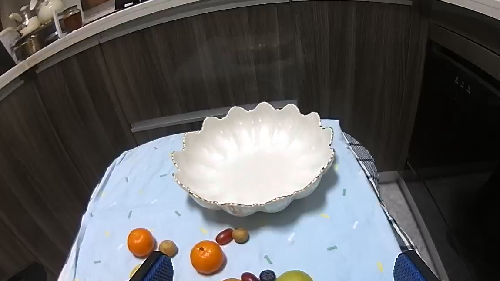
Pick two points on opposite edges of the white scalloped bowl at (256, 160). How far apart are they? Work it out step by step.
Real span ≈ 26.7 cm
Edge pixels: (177, 169), (332, 148)
Span in the image = √((332 − 177)² + (169 − 148)²) = 156 px
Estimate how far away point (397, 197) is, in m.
1.024
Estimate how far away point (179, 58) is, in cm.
68.6
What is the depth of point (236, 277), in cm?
33.9
